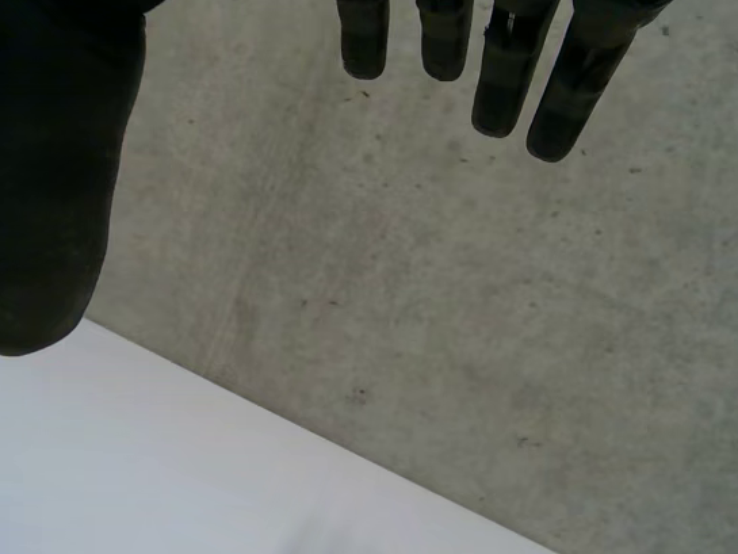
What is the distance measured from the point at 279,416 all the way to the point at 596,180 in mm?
487

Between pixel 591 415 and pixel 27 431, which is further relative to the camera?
pixel 591 415

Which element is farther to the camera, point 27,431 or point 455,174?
point 455,174

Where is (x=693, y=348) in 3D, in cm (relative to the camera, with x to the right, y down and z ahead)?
(36.2, 8.0, 61.3)

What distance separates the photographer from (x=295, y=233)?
2.261 feet

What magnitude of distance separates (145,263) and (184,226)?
8.0 centimetres

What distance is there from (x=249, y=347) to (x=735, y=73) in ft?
2.120

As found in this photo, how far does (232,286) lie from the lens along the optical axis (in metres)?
0.710

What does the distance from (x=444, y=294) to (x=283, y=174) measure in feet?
0.842

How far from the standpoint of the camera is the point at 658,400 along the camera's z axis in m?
0.623

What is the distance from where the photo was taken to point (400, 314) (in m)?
0.672

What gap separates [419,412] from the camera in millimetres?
675

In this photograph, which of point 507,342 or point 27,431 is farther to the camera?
point 507,342

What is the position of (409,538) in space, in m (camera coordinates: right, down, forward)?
(0.043, 0.281, 0.577)

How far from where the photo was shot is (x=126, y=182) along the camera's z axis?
0.729 m

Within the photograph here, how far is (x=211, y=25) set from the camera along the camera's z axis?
691 millimetres

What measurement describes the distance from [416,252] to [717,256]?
0.329m

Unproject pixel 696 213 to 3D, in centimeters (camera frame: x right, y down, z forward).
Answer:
(36.0, -7.0, 60.2)

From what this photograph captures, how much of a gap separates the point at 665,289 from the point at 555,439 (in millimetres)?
214

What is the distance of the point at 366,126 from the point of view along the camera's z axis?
663 mm

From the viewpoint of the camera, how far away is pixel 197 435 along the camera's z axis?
58.9cm
